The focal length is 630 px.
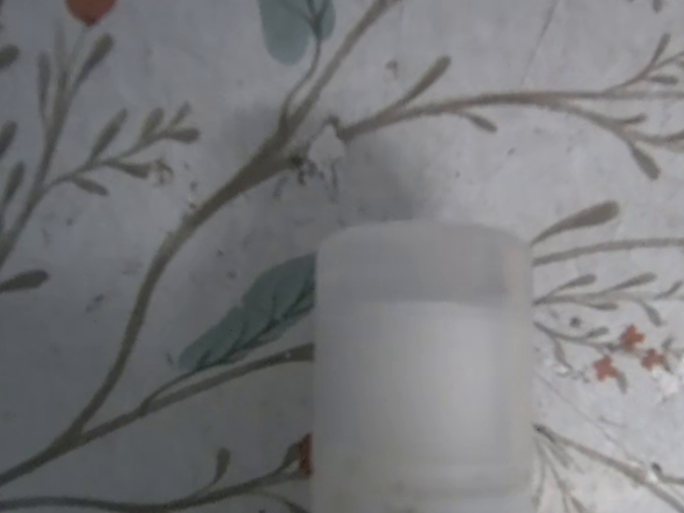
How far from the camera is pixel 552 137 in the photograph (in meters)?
0.097

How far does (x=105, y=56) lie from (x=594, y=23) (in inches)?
2.80

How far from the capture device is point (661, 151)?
3.87 inches

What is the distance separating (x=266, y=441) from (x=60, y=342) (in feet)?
0.105

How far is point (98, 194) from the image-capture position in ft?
0.309

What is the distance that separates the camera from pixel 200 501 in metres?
0.096

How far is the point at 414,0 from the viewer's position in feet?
0.314

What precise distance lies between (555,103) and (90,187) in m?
0.069

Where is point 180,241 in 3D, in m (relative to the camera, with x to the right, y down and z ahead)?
(-0.023, -0.001, 0.095)

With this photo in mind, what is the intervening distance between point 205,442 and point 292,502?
16mm

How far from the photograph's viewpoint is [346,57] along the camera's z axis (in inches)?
3.76

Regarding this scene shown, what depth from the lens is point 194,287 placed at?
95 mm

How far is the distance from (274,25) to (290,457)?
59mm

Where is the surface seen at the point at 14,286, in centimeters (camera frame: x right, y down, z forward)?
(-4.5, 0.5, 9.4)

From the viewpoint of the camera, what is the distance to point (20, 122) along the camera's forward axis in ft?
0.306

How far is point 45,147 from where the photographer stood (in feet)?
0.307

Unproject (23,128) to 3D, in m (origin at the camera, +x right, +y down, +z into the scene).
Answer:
(-0.042, -0.015, 0.093)

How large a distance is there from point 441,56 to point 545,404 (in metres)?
0.053
